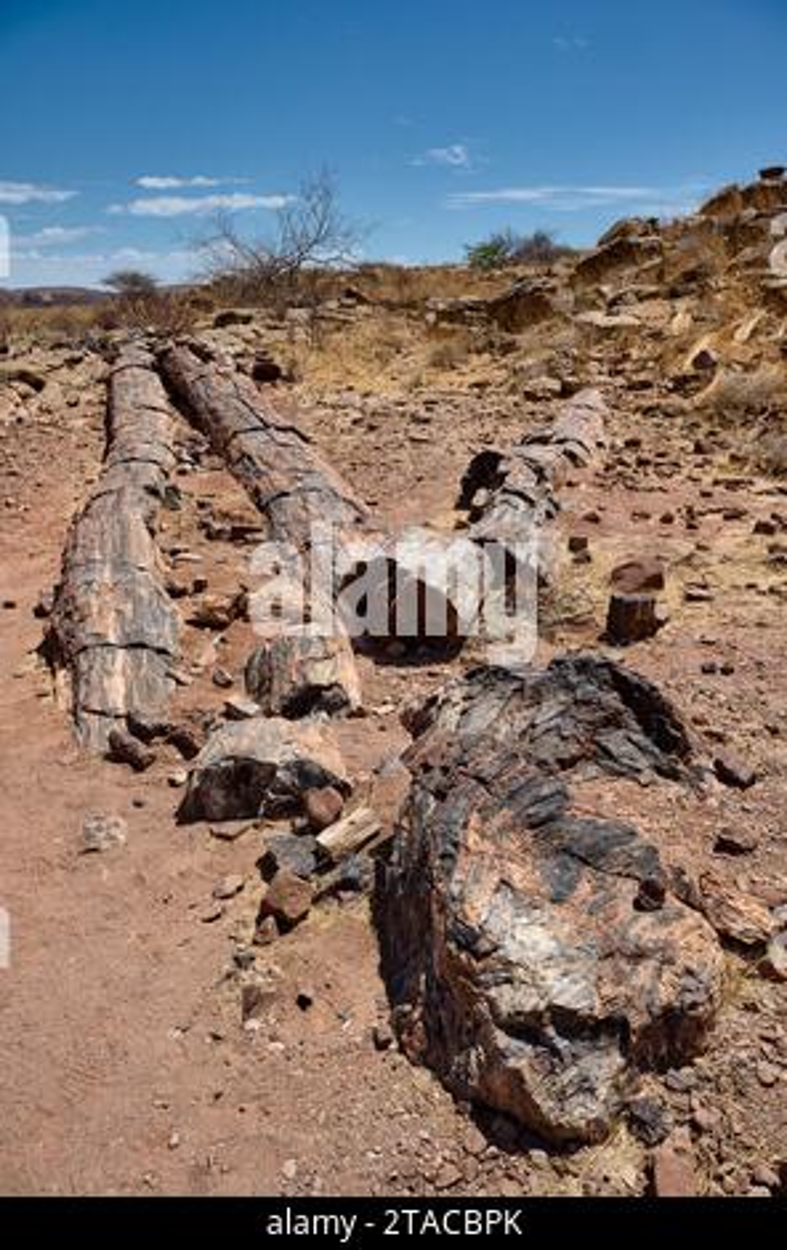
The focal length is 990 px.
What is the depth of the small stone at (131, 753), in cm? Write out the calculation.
Edges: (109, 733), (152, 765)
True size ~ 22.3 cm
Size in pixels = sqrt((152 - 109)**2 + (765 - 733)**2) = 54 px
Distance from the camera = focal length * true size / size in pixels = 990 * 22.3 / 54 = 408.8 cm
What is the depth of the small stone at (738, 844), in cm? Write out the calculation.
Edges: (714, 838), (756, 848)
True size ~ 13.3 cm
Size in pixels = sqrt((756 - 714)**2 + (848 - 838)**2) = 43 px
Distance from the camera = focal length * true size / size in pixels = 990 * 13.3 / 43 = 306.2 cm
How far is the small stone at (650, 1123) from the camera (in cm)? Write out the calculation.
Edges: (650, 1094), (650, 1147)
True size ~ 12.0 cm
Size in pixels = 1147 - 1094 = 53 px
Distance from the camera = focal length * true size / size in pixels = 990 * 12.0 / 53 = 224.2 cm
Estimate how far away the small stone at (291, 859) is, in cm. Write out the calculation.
Edges: (257, 861), (319, 861)
True size ~ 20.4 cm
Size in pixels = 319 - 257 = 62 px
Distance from the camera = focal length * true size / size in pixels = 990 * 20.4 / 62 = 325.7 cm
